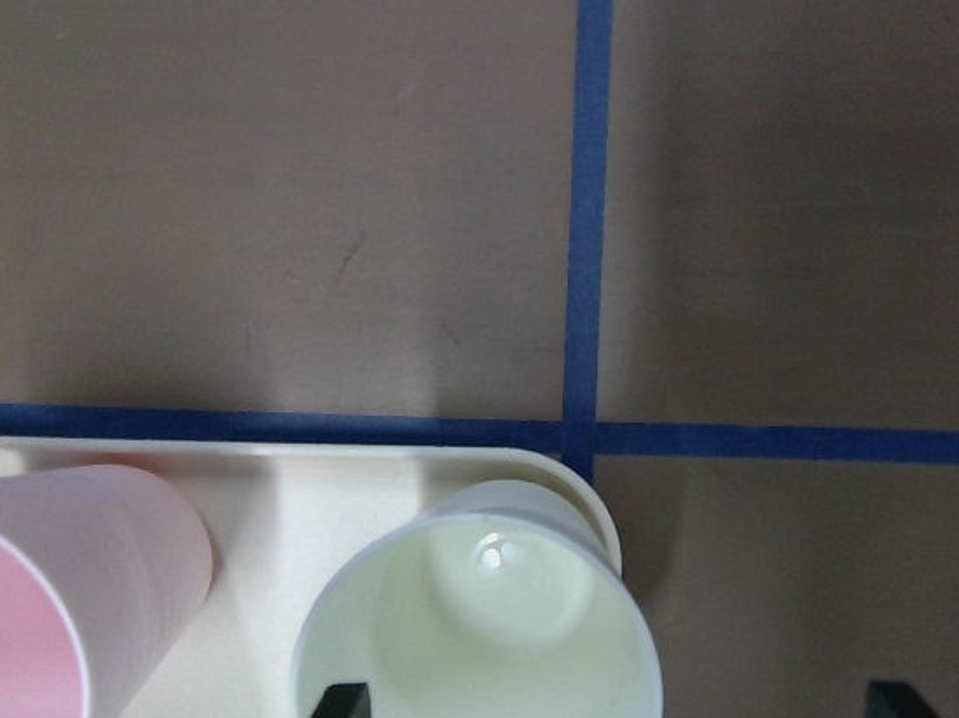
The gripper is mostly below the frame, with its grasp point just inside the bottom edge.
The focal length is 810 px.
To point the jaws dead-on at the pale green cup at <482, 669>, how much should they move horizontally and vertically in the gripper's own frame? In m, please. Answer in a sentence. The in-plane displacement from the gripper axis to the pale green cup at <482, 669> amounts to 0.038 metres to the left and 0.032 metres down.
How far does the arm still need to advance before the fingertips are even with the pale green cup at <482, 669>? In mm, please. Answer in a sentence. To be level with the pale green cup at <482, 669>, the gripper must still advance 84 millimetres.
